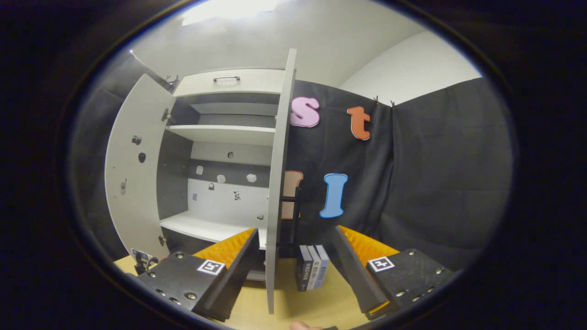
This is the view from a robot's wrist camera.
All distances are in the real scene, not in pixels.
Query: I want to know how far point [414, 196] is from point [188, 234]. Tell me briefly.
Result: Estimated: 110.3 cm.
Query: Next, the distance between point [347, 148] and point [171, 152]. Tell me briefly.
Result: They're about 92.3 cm apart.
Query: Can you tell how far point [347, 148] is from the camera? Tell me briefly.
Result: Its depth is about 81.4 cm.
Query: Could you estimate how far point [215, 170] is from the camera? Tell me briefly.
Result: Looks like 68.9 cm.
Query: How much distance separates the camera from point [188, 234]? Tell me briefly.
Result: Somewhere near 38.5 cm.
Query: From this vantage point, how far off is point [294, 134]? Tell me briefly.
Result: Point [294, 134] sits about 78.5 cm away.
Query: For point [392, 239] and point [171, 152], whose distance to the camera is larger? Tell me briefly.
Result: Point [392, 239], it's more distant.
